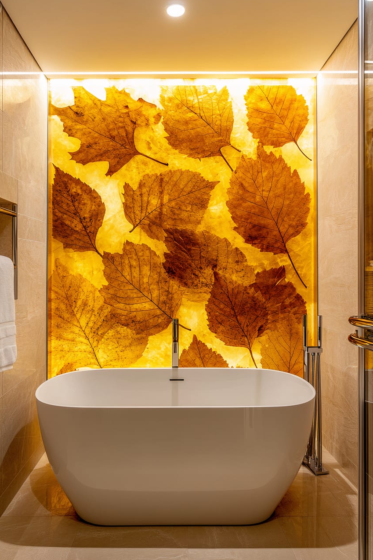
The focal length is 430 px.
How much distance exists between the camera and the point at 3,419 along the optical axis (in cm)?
232

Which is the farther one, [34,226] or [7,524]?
[34,226]

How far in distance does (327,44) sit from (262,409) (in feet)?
7.46

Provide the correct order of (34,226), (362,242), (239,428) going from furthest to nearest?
1. (34,226)
2. (239,428)
3. (362,242)

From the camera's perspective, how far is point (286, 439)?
2.09 metres

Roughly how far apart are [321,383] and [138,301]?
1475 millimetres

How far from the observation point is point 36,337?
9.63 ft

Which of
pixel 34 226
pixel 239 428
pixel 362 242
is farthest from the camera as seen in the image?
pixel 34 226

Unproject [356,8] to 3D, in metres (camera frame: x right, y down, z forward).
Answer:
(0.92, -1.46, 2.40)

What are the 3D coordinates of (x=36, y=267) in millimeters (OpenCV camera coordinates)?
(-1022, -87, 2922)

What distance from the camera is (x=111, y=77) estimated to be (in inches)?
125

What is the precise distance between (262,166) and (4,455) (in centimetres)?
255

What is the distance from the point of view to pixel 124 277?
322cm

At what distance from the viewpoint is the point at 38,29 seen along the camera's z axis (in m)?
2.56

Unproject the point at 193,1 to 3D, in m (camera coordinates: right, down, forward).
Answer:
(0.04, -1.48, 2.34)

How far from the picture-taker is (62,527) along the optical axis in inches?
85.2

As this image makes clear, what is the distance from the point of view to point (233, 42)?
8.97 ft

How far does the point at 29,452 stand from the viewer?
2.74m

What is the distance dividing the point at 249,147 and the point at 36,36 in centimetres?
158

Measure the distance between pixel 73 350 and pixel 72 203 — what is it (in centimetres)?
110

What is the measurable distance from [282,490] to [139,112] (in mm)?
2662

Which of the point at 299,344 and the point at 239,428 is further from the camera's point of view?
the point at 299,344

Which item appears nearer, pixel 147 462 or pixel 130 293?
pixel 147 462
